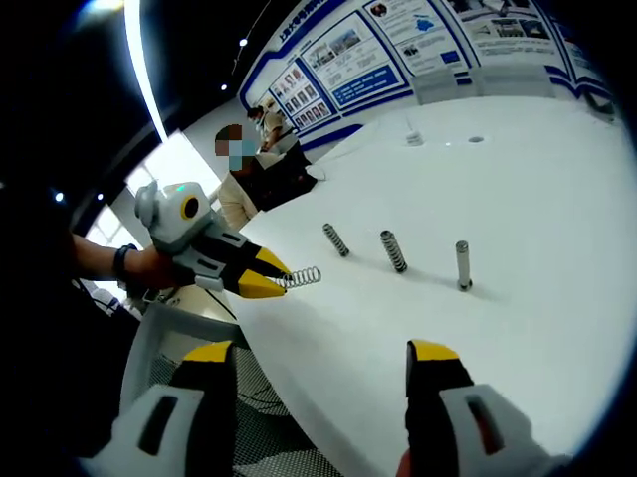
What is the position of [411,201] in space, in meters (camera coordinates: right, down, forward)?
(0.148, -0.075, 0.319)

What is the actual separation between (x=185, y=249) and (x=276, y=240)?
29.8 cm

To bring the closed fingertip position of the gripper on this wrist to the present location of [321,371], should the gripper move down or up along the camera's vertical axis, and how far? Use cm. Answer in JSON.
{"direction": "down", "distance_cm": 7.1}

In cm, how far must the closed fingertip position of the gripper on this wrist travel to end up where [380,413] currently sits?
9.3

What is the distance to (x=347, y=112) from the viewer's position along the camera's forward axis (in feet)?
8.087

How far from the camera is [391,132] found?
2.188ft

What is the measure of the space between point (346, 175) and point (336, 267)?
0.351 meters

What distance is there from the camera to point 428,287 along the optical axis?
0.198m

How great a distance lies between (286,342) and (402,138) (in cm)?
63.5

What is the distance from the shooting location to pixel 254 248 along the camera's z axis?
0.232m

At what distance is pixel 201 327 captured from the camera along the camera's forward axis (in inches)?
11.23

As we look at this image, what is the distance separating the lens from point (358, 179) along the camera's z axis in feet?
1.634

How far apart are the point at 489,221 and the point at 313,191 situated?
0.497m

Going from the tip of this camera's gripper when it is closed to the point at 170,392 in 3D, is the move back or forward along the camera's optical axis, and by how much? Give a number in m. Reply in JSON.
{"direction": "back", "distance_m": 0.080}

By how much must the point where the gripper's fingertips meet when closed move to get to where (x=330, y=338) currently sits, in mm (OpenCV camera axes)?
(6, 42, 95)

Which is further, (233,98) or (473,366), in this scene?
(233,98)

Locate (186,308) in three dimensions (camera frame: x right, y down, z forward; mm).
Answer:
(-2079, 958, 2623)

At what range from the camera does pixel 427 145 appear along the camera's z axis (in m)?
0.439

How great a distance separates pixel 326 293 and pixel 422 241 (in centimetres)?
14.4

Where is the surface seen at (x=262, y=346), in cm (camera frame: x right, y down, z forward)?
(-8.5, 14.2, 26.5)

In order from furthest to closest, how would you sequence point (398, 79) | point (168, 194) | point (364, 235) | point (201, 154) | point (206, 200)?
point (201, 154)
point (398, 79)
point (364, 235)
point (206, 200)
point (168, 194)

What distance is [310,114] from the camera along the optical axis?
9.659ft

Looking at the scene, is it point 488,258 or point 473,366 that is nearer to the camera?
point 473,366

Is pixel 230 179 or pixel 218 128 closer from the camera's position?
pixel 230 179

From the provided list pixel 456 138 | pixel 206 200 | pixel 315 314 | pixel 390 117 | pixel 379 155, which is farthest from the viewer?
pixel 390 117

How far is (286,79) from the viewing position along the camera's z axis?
8.226ft

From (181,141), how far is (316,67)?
10.202 feet
